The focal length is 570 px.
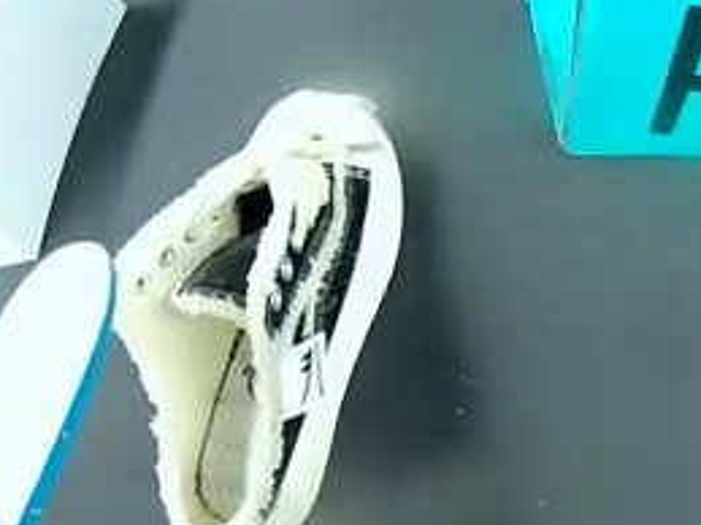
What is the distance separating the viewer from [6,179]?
0.389m

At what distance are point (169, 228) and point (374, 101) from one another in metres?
0.177

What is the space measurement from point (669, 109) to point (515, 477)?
0.219 meters

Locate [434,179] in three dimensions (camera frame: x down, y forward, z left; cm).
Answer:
(-5.1, 34.4, -5.0)

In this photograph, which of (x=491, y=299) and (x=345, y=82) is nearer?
(x=491, y=299)

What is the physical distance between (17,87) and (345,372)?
35.7cm

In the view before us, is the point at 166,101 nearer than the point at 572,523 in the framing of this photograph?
No

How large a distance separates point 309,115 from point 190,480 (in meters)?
0.205

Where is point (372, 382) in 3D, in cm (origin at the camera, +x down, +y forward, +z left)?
(6.5, 30.2, -1.1)

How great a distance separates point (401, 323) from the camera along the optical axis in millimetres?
311

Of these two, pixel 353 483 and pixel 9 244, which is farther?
pixel 9 244

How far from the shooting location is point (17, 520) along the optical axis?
0.122 metres

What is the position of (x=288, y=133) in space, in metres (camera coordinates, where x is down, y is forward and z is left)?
(-0.067, 0.291, 0.033)

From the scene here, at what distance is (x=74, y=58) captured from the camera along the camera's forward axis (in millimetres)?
463

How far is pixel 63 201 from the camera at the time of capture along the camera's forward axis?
1.430 feet

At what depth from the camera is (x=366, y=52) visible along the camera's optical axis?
15.99 inches

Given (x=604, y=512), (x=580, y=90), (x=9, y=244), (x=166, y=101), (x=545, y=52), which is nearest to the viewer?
(x=604, y=512)

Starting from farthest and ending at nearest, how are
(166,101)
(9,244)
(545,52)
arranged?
(166,101) > (9,244) > (545,52)

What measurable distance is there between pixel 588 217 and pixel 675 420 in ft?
0.410

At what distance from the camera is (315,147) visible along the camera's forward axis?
0.303m

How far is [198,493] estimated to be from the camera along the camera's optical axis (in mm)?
281

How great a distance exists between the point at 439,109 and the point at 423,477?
0.232m

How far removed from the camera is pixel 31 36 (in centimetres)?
40.4
